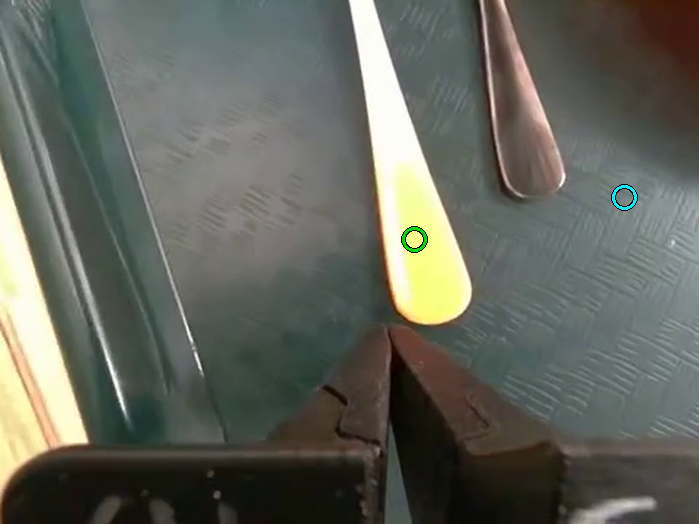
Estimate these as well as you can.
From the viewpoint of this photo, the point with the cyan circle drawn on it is 128 mm away.
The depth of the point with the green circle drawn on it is 122 mm.
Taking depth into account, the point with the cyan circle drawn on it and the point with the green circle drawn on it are 59 mm apart.
